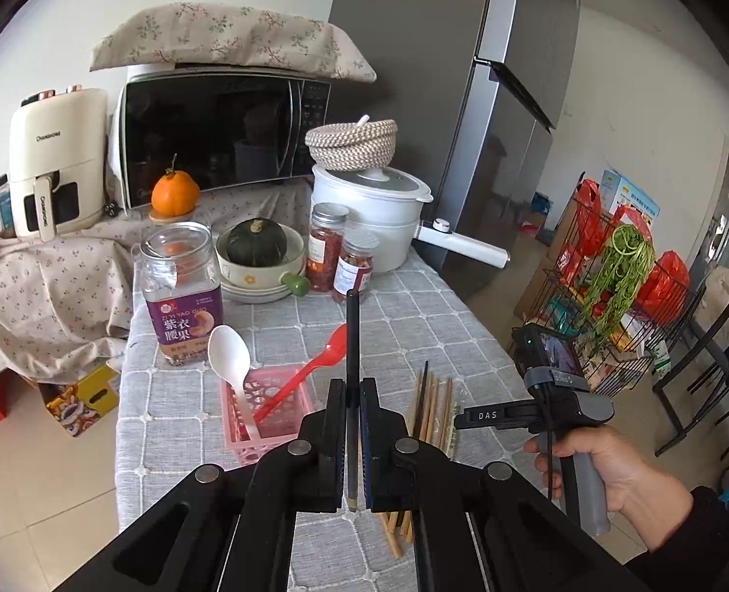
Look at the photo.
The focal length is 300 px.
Between the spot at pixel 329,495 and the spot at pixel 520,319, what's closest to the camera?

The spot at pixel 329,495

Between the spot at pixel 270,415 and the spot at pixel 370,200, what's closest to the camera?

The spot at pixel 270,415

Between the spot at pixel 471,379 and the spot at pixel 163,264, what's closest to the camera?

The spot at pixel 163,264

